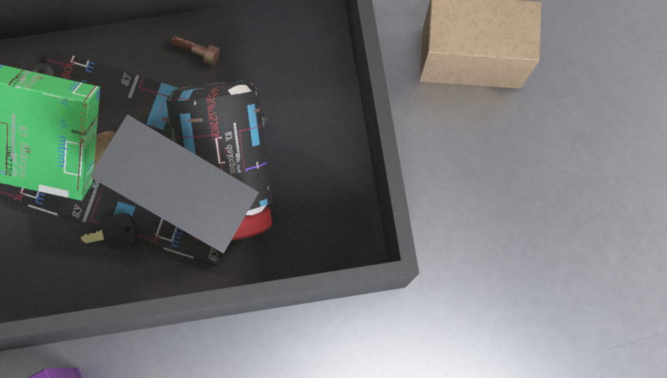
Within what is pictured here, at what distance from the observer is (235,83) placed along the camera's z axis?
2.128ft

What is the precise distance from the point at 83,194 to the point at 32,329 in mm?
123

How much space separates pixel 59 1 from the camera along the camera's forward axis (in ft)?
2.25

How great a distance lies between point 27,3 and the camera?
67.8 cm

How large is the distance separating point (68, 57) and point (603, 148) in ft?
1.43

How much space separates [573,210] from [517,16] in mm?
161

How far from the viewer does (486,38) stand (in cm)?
66.5

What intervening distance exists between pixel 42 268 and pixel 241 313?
0.16 metres

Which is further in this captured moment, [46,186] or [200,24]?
[200,24]

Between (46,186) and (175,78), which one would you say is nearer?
(46,186)

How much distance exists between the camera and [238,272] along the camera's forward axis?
70.2cm

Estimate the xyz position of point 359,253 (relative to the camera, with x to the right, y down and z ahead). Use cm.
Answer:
(2.0, 5.0, 70.5)

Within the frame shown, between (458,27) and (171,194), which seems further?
(458,27)

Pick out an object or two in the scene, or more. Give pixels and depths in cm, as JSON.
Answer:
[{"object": "box", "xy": [480, 42], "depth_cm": 66.4}, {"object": "bolt", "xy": [198, 50], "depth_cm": 72.3}]

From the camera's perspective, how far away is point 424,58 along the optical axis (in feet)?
2.29

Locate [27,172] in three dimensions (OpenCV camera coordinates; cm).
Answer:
(-22.2, -1.2, 65.5)

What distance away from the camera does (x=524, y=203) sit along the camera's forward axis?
71.5 cm

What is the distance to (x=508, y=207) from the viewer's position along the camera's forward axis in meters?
0.71
